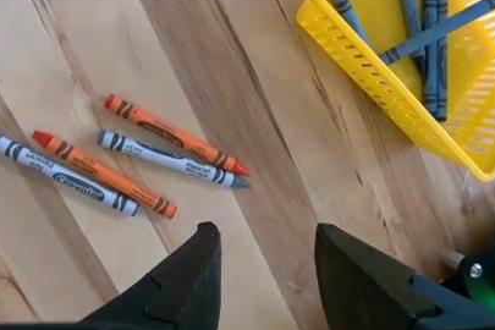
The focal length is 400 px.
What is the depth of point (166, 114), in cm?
22.9
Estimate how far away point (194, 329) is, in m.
0.066
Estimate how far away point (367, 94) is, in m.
0.261
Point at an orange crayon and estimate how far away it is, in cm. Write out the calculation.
Location: (130, 111)
Edges: (106, 99), (248, 173)
Size in the image = √((248 - 106)² + (173 - 99)²) = 160 px
True size ≈ 9.2 cm
Depth = focal length × true size / size in the image = 400 × 9.2 / 160 = 23.0 cm
